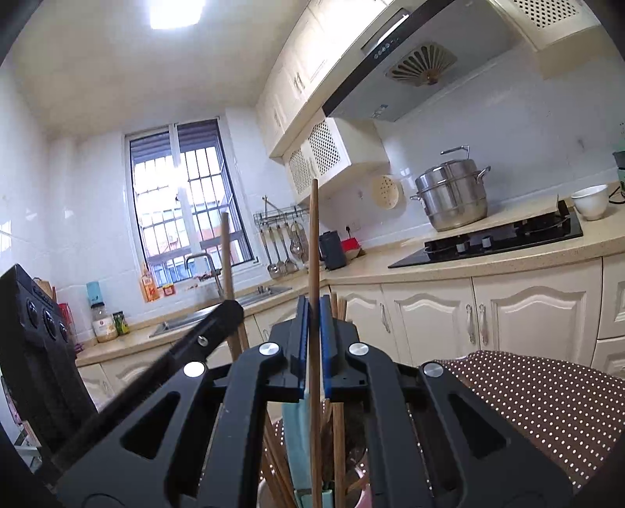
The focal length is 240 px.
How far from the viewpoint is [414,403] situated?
0.062m

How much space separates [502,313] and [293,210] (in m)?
1.608

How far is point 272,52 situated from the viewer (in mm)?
1293

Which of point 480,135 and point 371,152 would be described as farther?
point 371,152

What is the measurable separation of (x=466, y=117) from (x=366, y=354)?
1258 mm

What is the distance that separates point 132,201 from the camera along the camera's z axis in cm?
140.6

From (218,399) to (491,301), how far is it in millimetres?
707

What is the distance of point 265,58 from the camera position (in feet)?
4.390

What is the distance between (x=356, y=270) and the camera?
1.226 metres

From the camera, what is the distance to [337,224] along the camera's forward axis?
2.031m

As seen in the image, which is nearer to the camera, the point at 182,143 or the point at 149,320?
the point at 149,320

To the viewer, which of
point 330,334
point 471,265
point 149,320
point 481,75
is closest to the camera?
point 330,334

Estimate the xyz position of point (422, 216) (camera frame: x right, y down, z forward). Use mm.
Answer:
(636, -144, 1318)

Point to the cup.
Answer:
(361, 490)

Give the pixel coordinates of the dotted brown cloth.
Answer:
(547, 398)

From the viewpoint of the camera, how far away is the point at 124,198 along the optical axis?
1326 millimetres

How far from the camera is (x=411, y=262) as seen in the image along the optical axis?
892mm

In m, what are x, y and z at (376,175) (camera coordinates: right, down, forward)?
(0.408, -0.429, 1.506)

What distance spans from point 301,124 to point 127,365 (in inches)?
67.28
